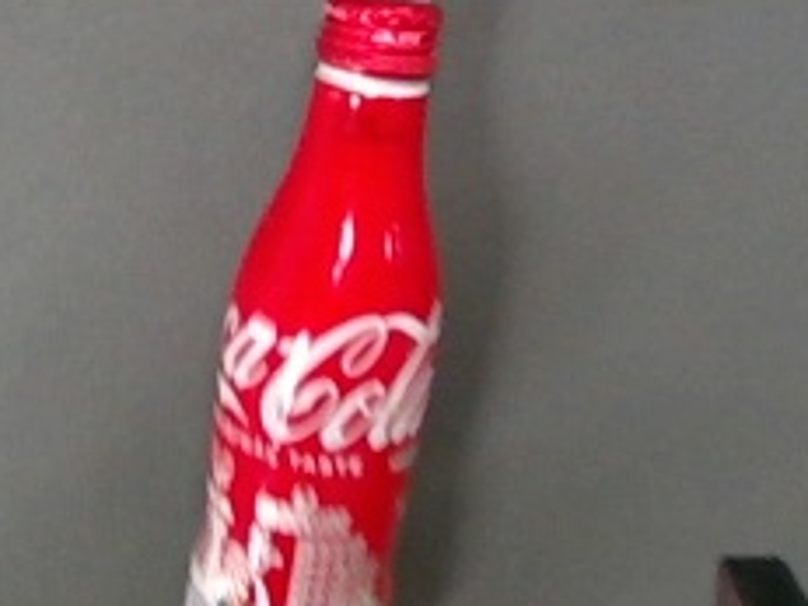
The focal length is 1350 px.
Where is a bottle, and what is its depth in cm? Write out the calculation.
Location: (320, 380)
Endpoints: (222, 355), (426, 385)
Apparent span = sqrt((426 - 222)**2 + (385 - 355)**2) = 206 px
Physical span ~ 4.6 cm
Depth = focal length * physical span / apparent span = 1350 * 4.6 / 206 = 30.1 cm
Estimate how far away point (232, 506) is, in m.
0.306
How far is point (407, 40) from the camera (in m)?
0.294
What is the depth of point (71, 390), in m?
0.356
